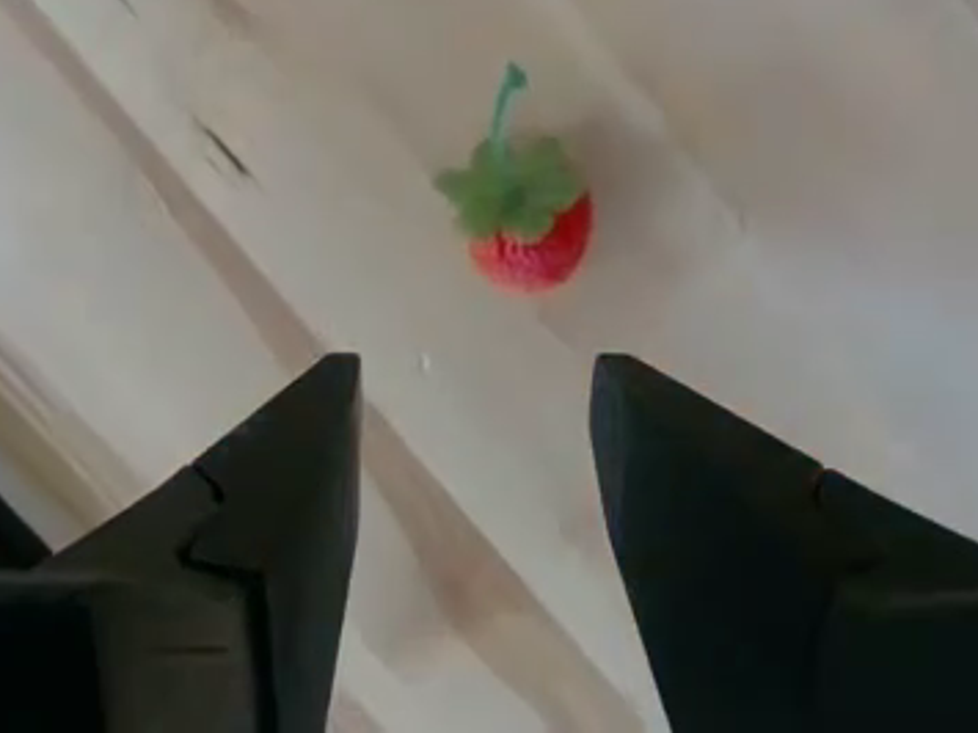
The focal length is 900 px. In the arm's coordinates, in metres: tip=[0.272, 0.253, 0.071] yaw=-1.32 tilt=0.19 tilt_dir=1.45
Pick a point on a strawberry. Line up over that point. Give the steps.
Strawberry: at (530, 230)
Going straight down, the gripper lands at: (528, 248)
Offset right in the picture ~ 0.001 m
Offset up in the picture ~ 0.004 m
Picture right, in the arm's axes = (cos(yaw), sin(yaw)) = (cos(-1.32), sin(-1.32)) = (0.248, -0.969)
Picture up, in the arm's axes = (-sin(yaw), cos(yaw)) = (0.969, 0.248)
Move = offset right * picture right + offset up * picture up = 0.001 * (0.248, -0.969) + 0.004 * (0.969, 0.248) = (0.004, 0.000) m
Goal = tip + move = (0.272, 0.253) + (0.004, 0.000) = (0.276, 0.253) m
Length of the move = sqrt(0.004**2 + 0.000**2) = 0.004 m
Already lined up (within 0.02 m)? 0.004 < 0.02, so yes
